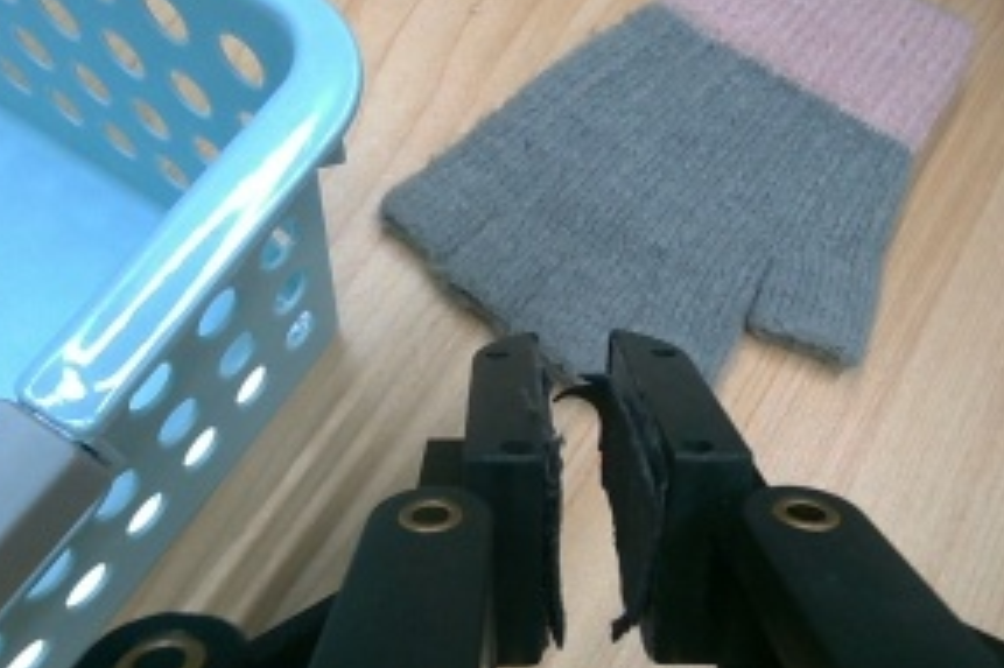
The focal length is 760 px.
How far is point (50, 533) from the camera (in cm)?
8.2
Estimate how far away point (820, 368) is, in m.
0.186
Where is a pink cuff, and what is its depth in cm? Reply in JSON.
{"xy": [869, 47], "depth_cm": 20.4}
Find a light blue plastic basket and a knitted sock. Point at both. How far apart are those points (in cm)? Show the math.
Light blue plastic basket: at (54, 152), depth ≈ 18.3 cm
Knitted sock: at (666, 180), depth ≈ 18.9 cm
Offset in the image plane ≈ 15.0 cm
Depth offset = 18.9 - 18.3 = 0.6 cm
Distance = √(offset in the image plane² + depth offset²) = √(15.0² + 0.6²) = 15.0 cm
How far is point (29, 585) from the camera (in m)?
0.085
